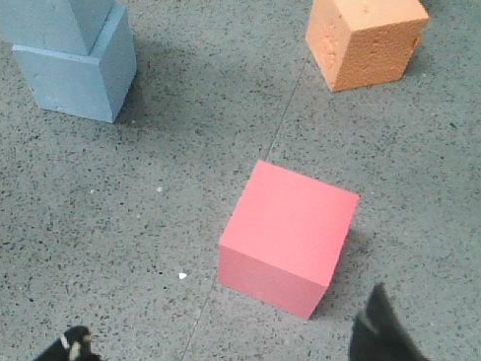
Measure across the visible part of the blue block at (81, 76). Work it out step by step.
True span ≈ 7.9 cm
Edges: (35, 95), (134, 55)
Span in the image = √((134 − 35)² + (95 − 55)²) = 107 px
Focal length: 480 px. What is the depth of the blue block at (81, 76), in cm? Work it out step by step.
Depth = focal length × true span ÷ span in the image = 480 × 7.9 ÷ 107 = 35.4 cm
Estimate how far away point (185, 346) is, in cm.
29.2
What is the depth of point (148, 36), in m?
0.415
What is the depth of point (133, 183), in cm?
34.6
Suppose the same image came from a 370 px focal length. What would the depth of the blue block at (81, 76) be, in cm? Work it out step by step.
Depth = focal length × true span ÷ span in the image = 370 × 7.9 ÷ 107 = 27.3 cm
